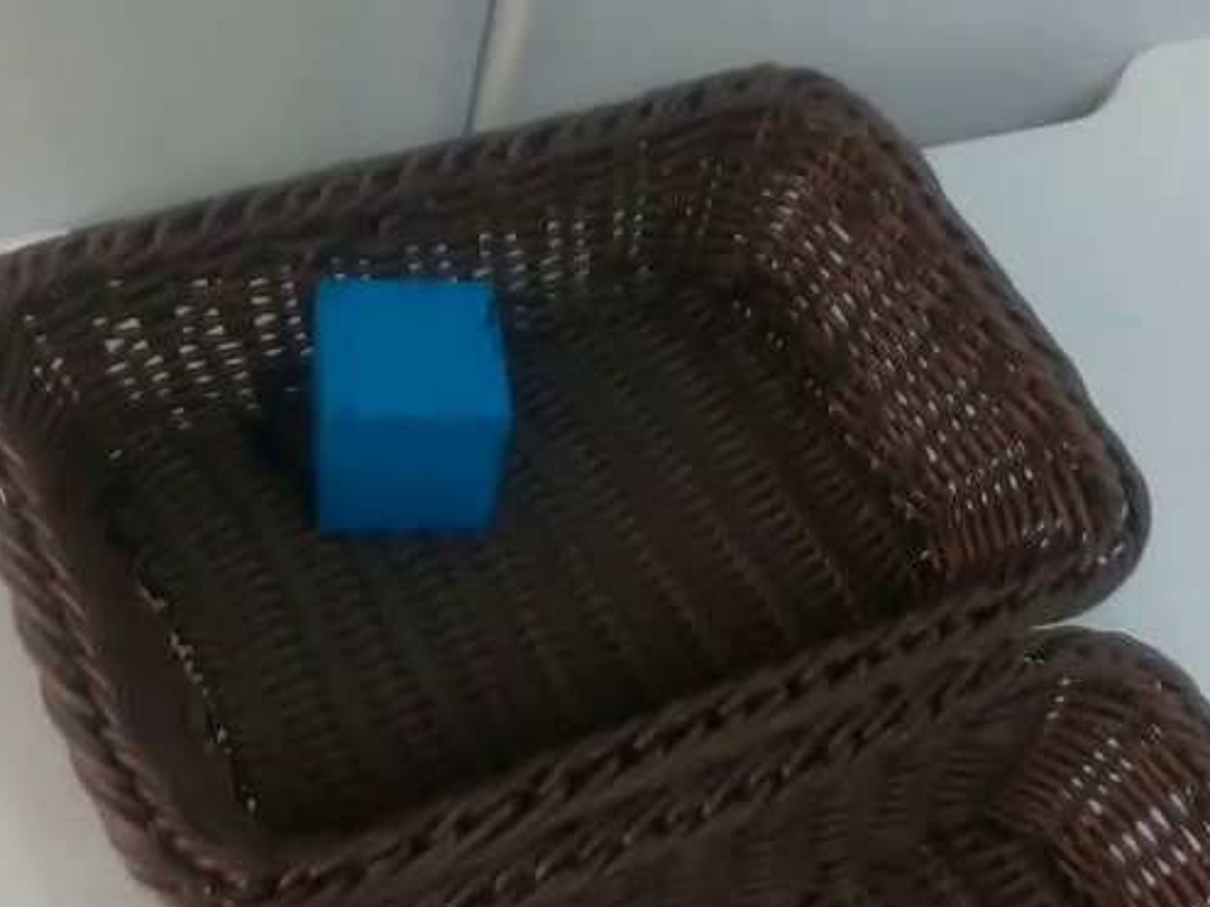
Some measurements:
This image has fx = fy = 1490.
width of the blue cube	2.0 in
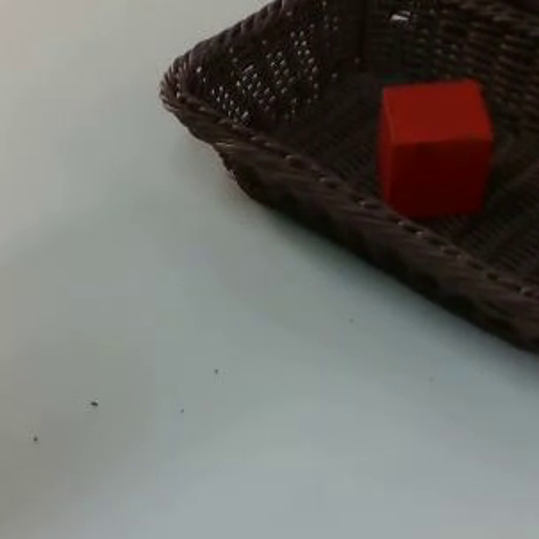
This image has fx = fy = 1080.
width of the red cube	2.2 in
